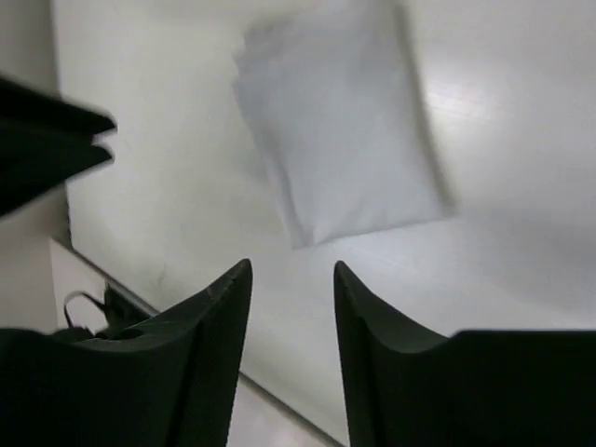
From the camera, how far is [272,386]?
0.465 m

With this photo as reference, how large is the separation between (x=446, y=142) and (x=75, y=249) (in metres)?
0.687

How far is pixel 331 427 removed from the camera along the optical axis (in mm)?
426

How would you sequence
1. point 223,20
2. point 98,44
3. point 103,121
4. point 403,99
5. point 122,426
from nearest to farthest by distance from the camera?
point 122,426, point 103,121, point 403,99, point 223,20, point 98,44

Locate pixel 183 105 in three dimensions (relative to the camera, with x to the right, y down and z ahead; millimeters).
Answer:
(-146, -138, 435)

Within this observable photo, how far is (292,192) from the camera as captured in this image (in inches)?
14.78

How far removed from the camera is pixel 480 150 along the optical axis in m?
0.273

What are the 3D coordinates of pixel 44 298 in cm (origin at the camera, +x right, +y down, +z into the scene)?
(-55.0, 16.3, 75.9)

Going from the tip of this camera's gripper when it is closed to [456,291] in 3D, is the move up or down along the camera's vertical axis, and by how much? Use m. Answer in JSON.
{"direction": "down", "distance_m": 0.041}

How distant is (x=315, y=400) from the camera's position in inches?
16.90

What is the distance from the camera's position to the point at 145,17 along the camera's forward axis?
436 mm

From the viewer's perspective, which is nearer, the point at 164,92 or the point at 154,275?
the point at 164,92

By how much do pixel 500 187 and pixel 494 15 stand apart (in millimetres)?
120

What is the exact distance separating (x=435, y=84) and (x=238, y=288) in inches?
9.39

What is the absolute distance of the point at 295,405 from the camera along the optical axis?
450 millimetres

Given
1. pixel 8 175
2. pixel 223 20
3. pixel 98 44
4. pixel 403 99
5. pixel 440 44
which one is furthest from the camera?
pixel 98 44

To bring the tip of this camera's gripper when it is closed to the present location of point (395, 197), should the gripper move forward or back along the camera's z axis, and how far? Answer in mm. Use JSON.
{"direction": "forward", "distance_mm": 167}

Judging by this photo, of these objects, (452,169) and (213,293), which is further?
(452,169)

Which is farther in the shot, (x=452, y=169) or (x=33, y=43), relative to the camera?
(x=33, y=43)

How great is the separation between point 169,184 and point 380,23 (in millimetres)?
329

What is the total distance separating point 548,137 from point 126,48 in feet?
1.595

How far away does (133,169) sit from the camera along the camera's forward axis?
0.522m

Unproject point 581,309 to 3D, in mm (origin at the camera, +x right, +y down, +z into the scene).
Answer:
(200, 64, 262)

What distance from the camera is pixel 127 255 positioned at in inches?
23.15

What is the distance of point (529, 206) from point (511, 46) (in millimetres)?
113

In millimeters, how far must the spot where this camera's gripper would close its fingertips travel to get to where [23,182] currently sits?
179

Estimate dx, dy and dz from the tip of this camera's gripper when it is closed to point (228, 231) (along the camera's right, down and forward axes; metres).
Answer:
(-0.088, -0.006, 0.294)
